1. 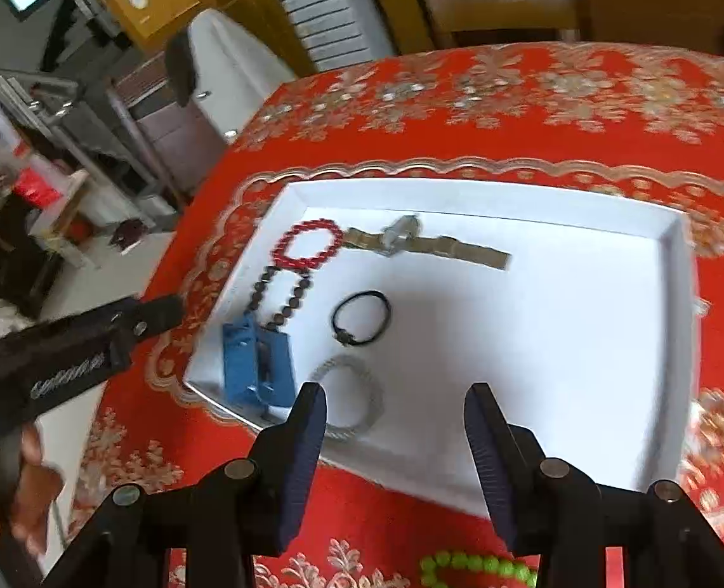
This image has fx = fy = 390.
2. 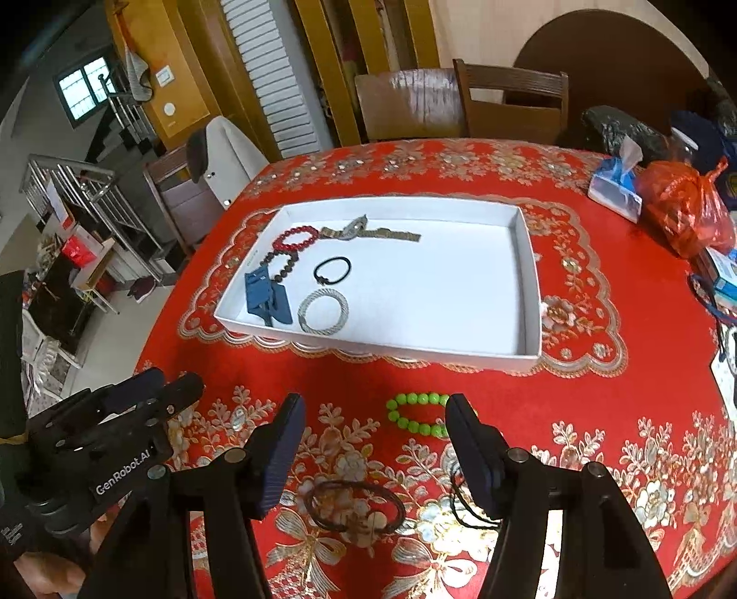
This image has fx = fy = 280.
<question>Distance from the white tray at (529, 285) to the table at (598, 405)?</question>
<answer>Roughly 0.135 m.</answer>
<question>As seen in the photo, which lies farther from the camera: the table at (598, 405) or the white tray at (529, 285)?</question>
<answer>I think the white tray.</answer>
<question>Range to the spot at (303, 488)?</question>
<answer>Around 0.207 m.</answer>
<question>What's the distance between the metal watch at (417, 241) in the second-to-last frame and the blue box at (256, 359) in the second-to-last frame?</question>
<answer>0.149 m or so.</answer>
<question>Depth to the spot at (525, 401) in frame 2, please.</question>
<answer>Roughly 0.210 m from the viewpoint.</answer>
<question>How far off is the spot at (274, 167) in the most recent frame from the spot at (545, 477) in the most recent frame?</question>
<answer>Somewhere around 0.740 m.</answer>
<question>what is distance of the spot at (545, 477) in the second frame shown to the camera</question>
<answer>0.062 m from the camera.</answer>
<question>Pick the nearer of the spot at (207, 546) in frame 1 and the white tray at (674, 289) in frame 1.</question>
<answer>That's the spot at (207, 546) in frame 1.</answer>
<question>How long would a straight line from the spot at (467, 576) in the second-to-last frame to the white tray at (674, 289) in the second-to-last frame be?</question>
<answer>Best guess: 0.221 m.</answer>
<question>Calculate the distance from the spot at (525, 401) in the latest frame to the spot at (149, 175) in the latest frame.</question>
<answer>1.248 m</answer>
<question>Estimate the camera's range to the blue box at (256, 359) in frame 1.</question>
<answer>The camera is 0.248 m from the blue box at (256, 359) in frame 1.</answer>
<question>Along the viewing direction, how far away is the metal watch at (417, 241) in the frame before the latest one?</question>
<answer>0.298 m, roughly.</answer>
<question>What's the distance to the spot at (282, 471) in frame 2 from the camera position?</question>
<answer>0.084 m.</answer>
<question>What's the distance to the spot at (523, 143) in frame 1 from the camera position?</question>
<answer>Around 0.317 m.</answer>
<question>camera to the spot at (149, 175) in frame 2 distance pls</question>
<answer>It's 0.698 m away.</answer>
